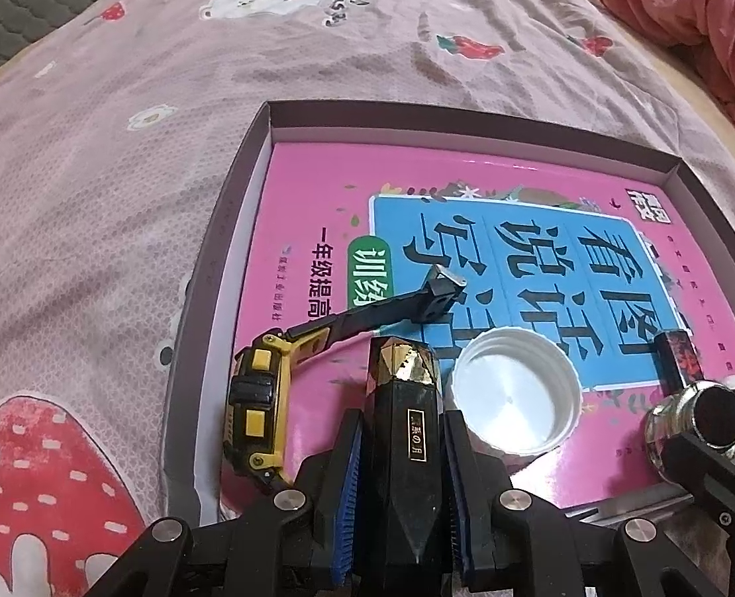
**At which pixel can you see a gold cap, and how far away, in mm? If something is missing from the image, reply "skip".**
[407, 365], 118 millimetres

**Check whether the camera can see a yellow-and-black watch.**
yes

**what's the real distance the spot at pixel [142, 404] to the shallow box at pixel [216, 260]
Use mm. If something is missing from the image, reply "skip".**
65 millimetres

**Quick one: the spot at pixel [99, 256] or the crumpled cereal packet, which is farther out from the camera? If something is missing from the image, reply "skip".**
skip

